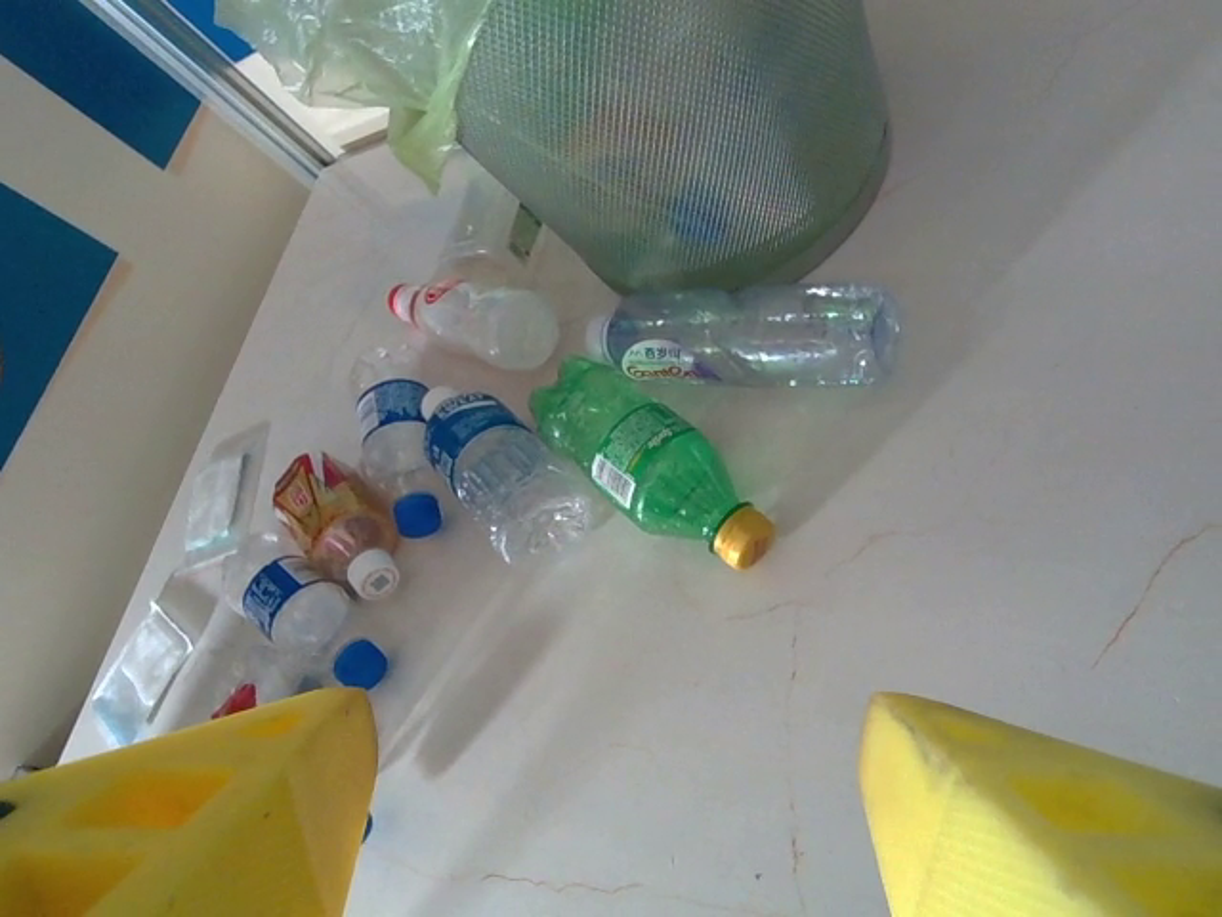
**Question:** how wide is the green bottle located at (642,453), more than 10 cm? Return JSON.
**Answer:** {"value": false}

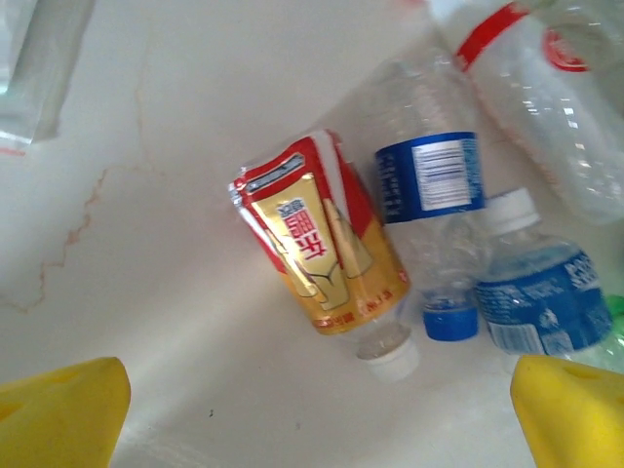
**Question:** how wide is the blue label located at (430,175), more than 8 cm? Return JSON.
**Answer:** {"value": false}

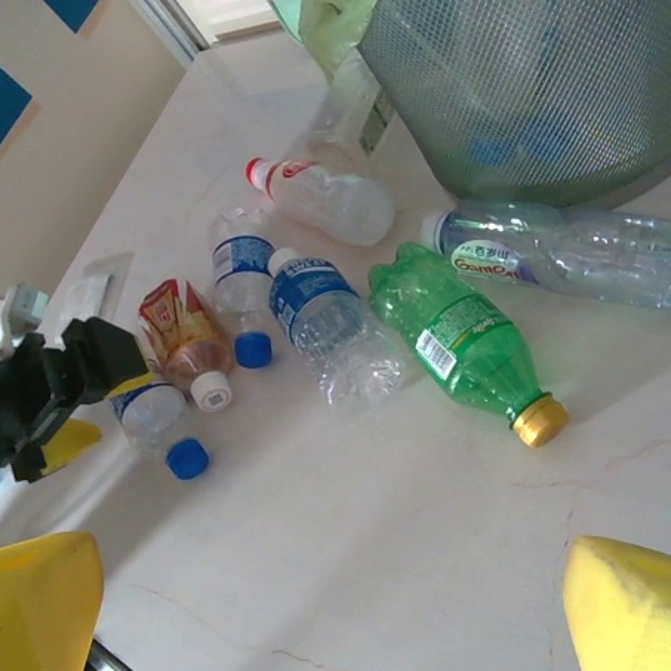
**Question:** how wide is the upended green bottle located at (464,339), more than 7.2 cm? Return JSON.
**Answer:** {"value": false}

